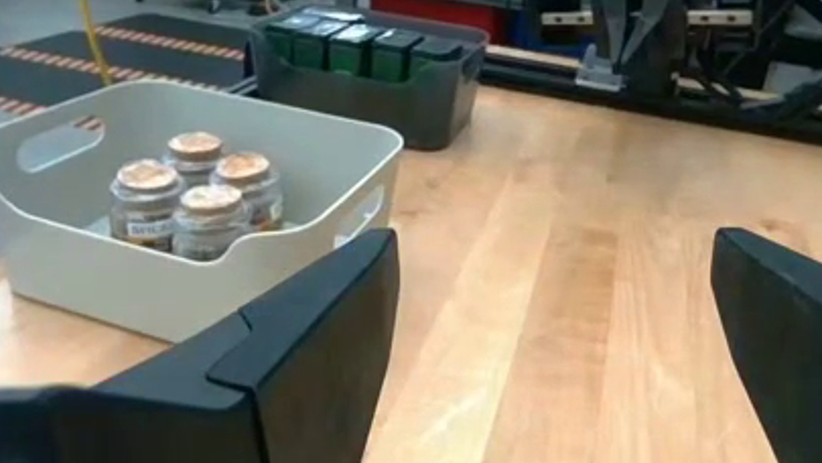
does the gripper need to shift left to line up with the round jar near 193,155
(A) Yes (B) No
(A)
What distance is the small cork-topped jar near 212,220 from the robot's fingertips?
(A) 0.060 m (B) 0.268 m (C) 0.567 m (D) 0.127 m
(B)
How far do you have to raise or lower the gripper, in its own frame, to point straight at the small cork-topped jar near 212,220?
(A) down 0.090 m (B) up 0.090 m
(A)
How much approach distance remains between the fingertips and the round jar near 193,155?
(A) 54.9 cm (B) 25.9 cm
(B)
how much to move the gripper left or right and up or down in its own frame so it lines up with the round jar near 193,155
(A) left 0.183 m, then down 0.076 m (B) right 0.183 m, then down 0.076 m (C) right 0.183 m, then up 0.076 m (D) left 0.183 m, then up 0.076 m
(A)
